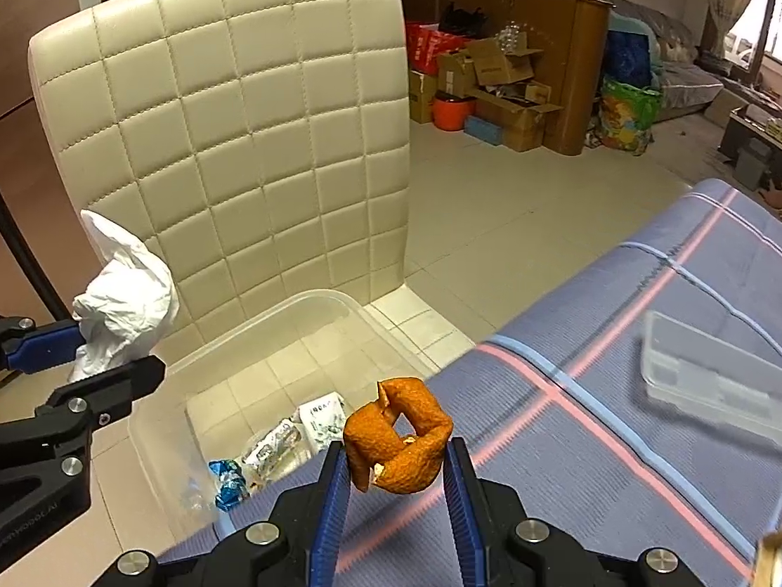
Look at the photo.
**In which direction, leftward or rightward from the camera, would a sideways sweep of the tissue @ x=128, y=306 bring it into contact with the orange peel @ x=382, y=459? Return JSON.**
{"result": "rightward"}

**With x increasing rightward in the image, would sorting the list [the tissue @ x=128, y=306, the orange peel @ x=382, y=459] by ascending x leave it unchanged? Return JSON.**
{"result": "yes"}

